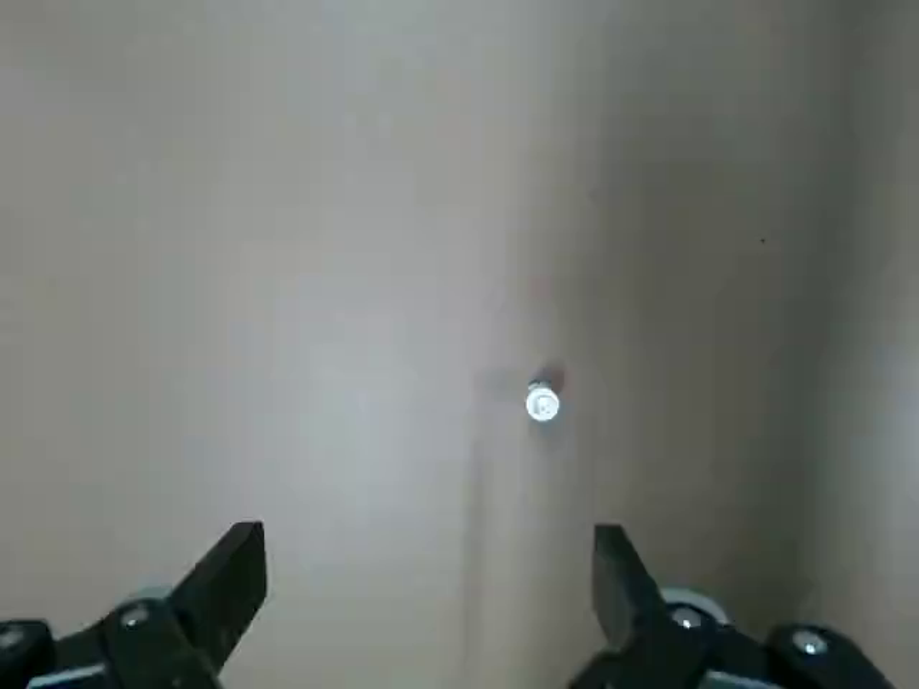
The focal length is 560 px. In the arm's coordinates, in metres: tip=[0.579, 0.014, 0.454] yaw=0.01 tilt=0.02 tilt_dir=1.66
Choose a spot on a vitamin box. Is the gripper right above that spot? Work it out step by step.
Vitamin box: at (542, 405)
Going straight down, the gripper lands at: (462, 355)
Offset right in the image ≈ 0.082 m
Offset up in the image ≈ -0.046 m
Image right, in the arm's axes = (cos(yaw), sin(yaw)) = (cos(0.01), sin(0.01)) = (1.000, 0.010)
Image up, in the arm's axes = (-sin(yaw), cos(yaw)) = (-0.010, 1.000)
Move = offset right × image right + offset up × image up = 0.082 × (1.000, 0.010) + (-0.046) × (-0.010, 1.000) = (0.082, -0.045) m
Target = tip + move = (0.579, 0.014) + (0.082, -0.045) = (0.661, -0.031) m
Length of the move = √(0.082² + (-0.045)²) = 0.094 m
Lined up (within 0.02 m)? 0.094 ≥ 0.02, so no
